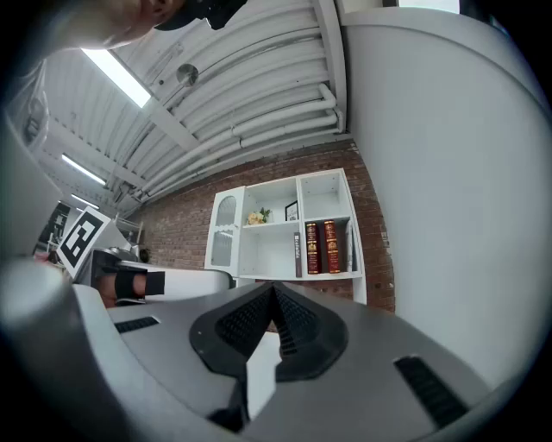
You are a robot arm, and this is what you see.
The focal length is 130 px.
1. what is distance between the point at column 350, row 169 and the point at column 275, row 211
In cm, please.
The distance is about 79 centimetres.
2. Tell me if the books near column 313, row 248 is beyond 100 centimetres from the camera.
no
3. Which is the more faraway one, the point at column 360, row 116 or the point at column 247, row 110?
It would be the point at column 247, row 110.
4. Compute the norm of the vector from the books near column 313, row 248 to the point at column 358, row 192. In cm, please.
About 70 centimetres apart.
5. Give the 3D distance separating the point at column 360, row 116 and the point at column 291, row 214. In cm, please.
They're about 105 centimetres apart.
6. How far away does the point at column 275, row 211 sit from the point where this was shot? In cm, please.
It's roughly 110 centimetres from the lens.
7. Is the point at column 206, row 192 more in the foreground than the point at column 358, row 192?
no
